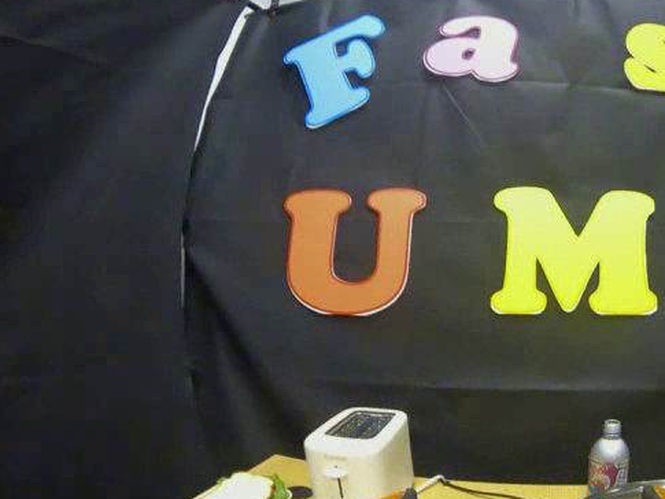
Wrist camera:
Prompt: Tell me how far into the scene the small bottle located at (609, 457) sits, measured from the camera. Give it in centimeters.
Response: 43.2

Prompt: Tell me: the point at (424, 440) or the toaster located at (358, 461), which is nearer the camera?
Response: toaster located at (358, 461)

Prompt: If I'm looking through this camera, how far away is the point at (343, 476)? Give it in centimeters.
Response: 52.0

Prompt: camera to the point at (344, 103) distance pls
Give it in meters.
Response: 0.972

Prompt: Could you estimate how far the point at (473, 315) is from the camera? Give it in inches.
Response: 31.4

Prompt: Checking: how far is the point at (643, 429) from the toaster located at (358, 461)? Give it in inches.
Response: 22.9

